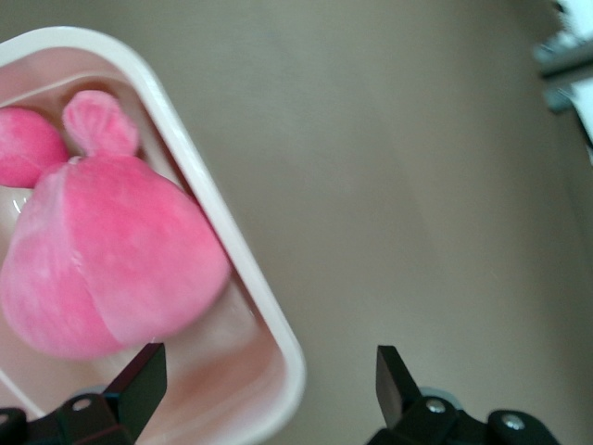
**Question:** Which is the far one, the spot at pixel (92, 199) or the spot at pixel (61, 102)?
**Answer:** The spot at pixel (61, 102)

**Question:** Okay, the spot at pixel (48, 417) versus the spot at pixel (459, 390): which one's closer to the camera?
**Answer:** The spot at pixel (48, 417)

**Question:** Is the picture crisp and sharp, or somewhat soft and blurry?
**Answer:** The picture is somewhat soft and blurry.

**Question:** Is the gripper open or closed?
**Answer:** It is open.

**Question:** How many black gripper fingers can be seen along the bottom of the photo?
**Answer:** Two black gripper fingers can be seen.

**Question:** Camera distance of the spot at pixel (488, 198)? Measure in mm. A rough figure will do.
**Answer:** 437 millimetres

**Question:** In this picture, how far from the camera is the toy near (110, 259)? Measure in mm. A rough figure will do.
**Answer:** 258 millimetres

